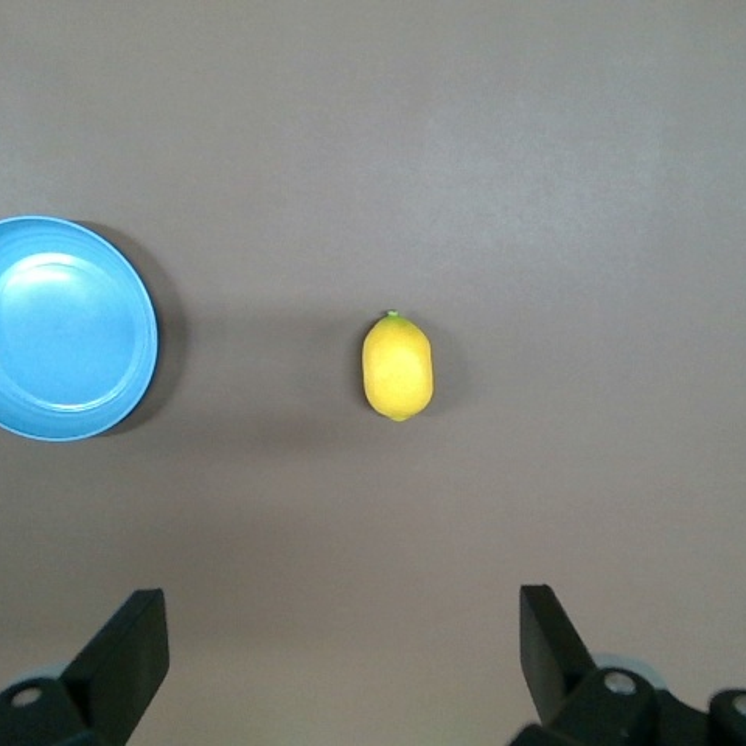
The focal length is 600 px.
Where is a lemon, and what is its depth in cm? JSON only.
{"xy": [398, 367], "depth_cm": 47.9}
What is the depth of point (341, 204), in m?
0.517
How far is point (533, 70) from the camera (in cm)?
49.0
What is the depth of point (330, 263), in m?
0.527
